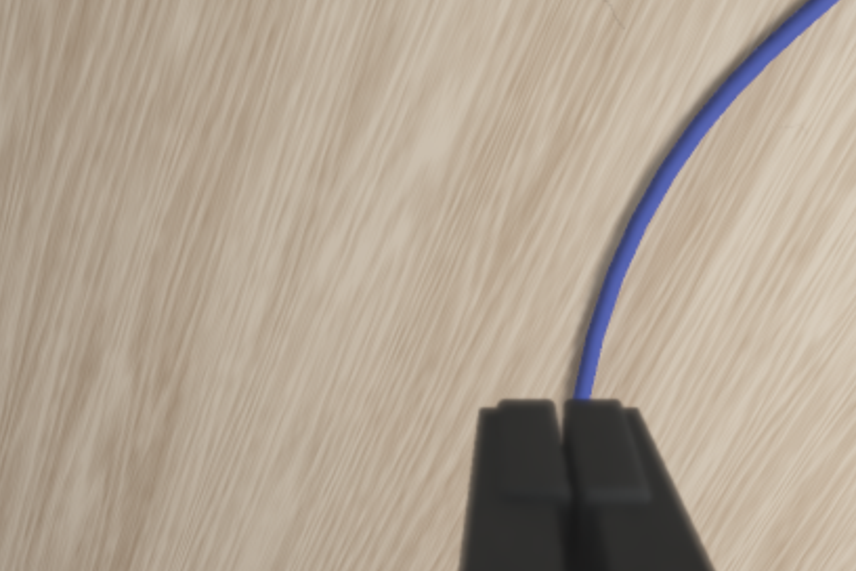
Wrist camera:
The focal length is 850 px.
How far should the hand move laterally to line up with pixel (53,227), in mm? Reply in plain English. The arm's lateral step to align the jaws with pixel (53,227) is 153 millimetres left.
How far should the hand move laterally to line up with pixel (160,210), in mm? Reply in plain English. The arm's lateral step to align the jaws with pixel (160,210) is 116 millimetres left.
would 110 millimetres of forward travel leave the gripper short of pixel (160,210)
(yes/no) yes
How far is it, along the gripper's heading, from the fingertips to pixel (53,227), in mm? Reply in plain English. For the fingertips to be even with pixel (53,227), the arm must advance 173 millimetres.
